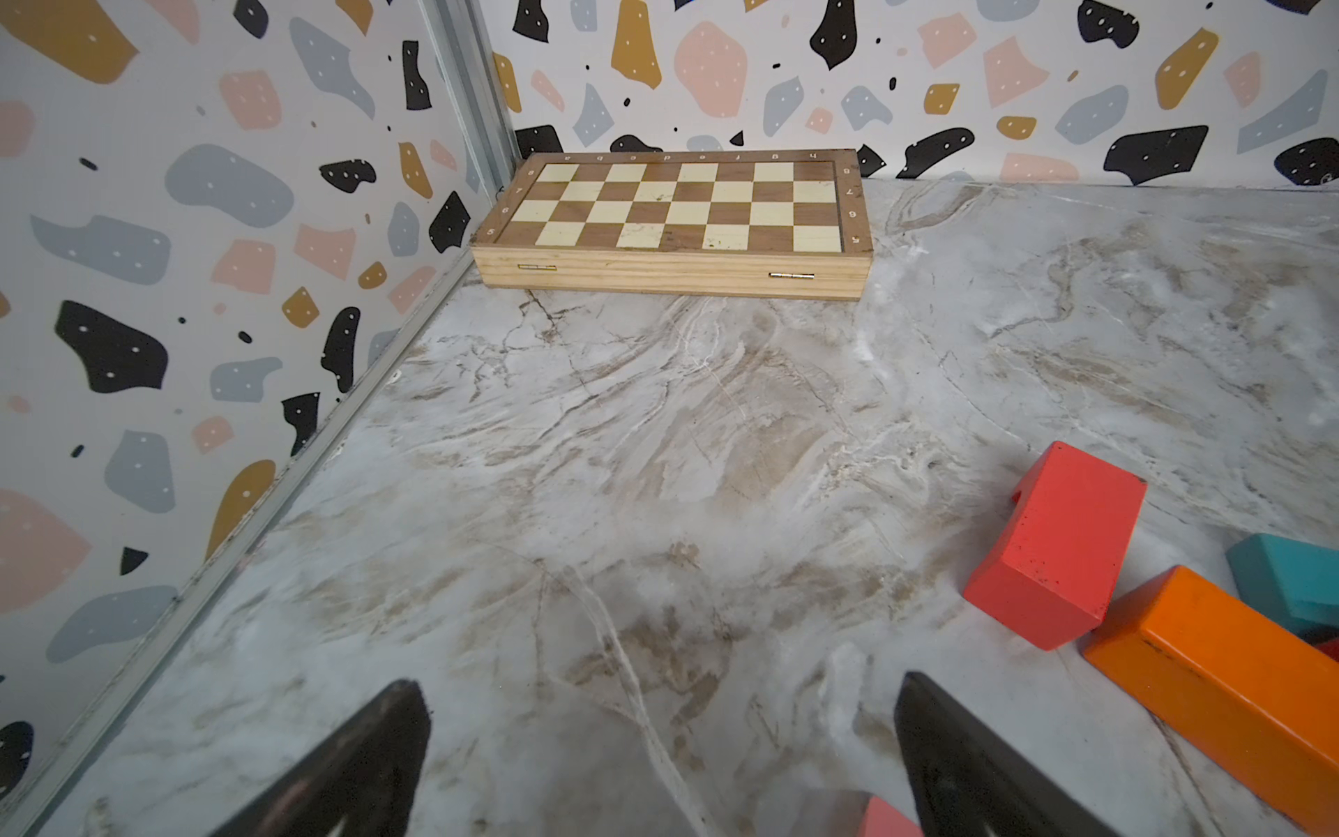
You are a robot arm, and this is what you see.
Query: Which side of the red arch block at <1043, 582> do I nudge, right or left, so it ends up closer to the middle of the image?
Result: right
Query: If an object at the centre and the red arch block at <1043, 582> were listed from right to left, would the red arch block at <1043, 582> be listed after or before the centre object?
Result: before
